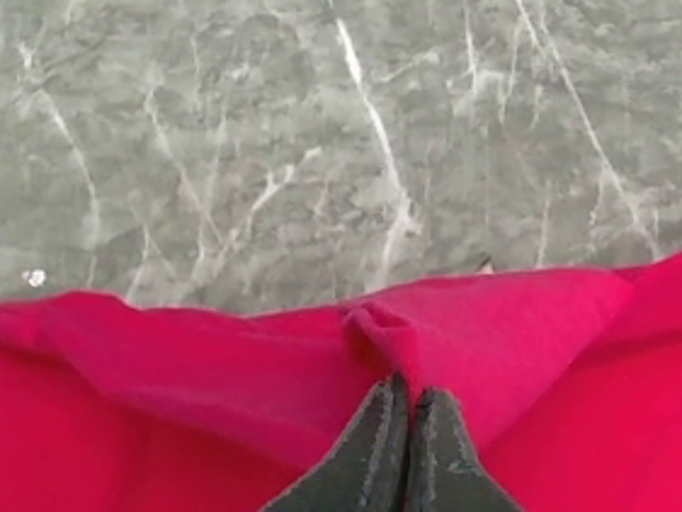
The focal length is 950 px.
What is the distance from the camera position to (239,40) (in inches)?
15.97

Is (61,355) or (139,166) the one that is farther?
(139,166)

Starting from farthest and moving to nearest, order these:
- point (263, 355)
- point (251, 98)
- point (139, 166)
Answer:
point (251, 98)
point (139, 166)
point (263, 355)

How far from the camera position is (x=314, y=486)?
102mm

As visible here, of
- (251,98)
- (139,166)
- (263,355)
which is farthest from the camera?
(251,98)

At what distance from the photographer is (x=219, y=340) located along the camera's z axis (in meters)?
0.305

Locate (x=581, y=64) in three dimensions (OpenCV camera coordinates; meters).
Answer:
(0.119, -0.094, 0.462)

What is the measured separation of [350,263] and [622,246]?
13.5cm

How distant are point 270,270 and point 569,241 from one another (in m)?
0.139

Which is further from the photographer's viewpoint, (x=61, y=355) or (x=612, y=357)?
(x=612, y=357)

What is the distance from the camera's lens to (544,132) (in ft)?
1.441

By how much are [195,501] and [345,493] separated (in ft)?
0.745

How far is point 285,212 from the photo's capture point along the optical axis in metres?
0.383

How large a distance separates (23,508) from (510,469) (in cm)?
17.5

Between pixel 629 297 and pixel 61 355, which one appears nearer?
pixel 61 355

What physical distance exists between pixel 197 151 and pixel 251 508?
0.142 m

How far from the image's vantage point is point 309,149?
0.397 metres

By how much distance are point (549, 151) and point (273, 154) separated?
5.19 inches

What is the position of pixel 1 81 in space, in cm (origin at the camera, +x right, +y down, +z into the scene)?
(-12.3, -6.4, 36.7)

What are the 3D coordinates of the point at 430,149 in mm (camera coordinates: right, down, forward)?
(40, -46, 416)

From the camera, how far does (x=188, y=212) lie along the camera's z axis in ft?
1.217

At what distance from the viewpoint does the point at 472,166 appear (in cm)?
41.9

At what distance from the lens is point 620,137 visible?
1.488 feet
